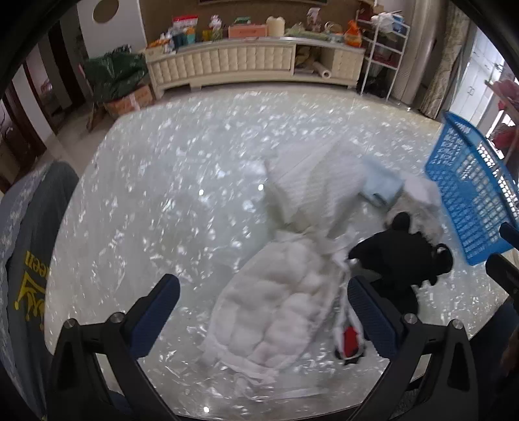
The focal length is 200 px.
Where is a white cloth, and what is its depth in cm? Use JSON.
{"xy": [314, 181], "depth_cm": 19.6}
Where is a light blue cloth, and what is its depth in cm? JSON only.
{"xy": [382, 187], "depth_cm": 23.5}
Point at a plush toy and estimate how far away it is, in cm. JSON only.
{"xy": [406, 260], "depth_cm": 14.7}
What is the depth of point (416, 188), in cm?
23.0
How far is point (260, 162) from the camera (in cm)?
27.4
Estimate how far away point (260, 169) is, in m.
0.267
